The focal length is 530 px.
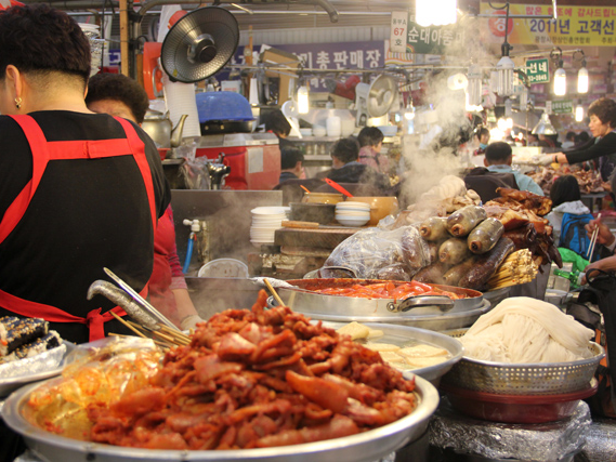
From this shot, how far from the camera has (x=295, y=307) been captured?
1.93 metres

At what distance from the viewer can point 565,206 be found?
6478mm

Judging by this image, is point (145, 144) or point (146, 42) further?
point (146, 42)

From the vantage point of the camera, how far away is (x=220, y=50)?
15.1 feet

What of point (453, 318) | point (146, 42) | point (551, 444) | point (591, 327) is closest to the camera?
point (551, 444)

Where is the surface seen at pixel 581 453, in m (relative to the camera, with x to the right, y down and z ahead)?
(1.15, 0.94, 2.26)

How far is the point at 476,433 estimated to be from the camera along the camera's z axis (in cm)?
155

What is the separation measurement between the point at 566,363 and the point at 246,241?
3.26m

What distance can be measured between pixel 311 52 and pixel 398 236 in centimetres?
1227

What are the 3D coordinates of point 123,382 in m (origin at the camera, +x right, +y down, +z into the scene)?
(-0.35, 0.29, 0.99)

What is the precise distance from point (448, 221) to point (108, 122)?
5.43ft

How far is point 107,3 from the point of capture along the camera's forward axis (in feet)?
18.0

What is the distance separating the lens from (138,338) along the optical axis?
4.11 feet

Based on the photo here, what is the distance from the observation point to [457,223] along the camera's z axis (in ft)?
8.58

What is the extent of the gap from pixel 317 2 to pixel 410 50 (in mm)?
4370

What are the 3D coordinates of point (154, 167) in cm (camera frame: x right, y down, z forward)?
(-59, -24, 202)

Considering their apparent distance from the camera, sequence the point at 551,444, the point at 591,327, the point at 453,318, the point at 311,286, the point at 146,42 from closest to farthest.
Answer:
the point at 551,444 → the point at 453,318 → the point at 311,286 → the point at 591,327 → the point at 146,42

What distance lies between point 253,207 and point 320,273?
2.02m

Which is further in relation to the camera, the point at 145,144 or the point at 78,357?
the point at 145,144

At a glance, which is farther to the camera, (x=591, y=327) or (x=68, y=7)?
(x=68, y=7)

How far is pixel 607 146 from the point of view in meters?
7.67

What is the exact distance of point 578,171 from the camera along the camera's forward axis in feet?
35.3

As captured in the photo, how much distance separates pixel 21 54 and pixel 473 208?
2065 mm
